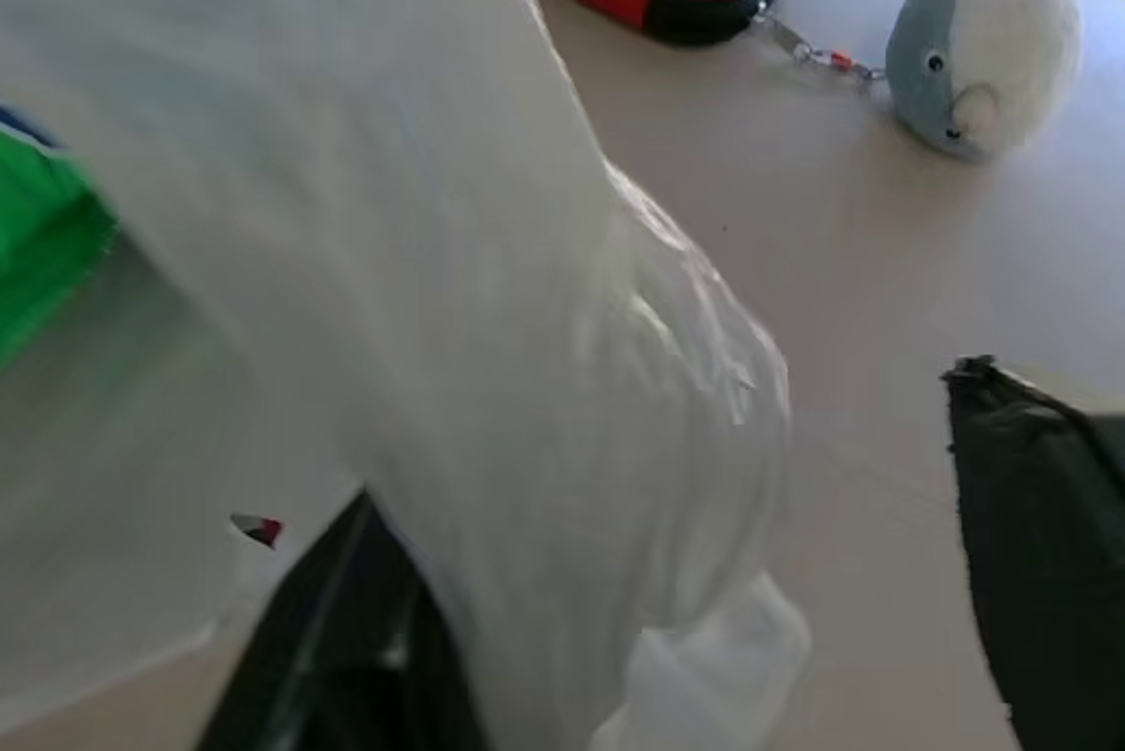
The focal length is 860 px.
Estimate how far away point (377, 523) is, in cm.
6.7
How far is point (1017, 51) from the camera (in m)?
0.324
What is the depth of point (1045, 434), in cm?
7.5
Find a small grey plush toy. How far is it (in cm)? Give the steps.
Location: (984, 48)
Edges: (894, 24), (1072, 83)
Size in pixels = √((1072 - 894)² + (83 - 24)²) = 188 px
Real size ≈ 7.3 cm
Distance from the camera = focal length · real size / size in pixels = 860 · 7.3 / 188 = 33.4 cm
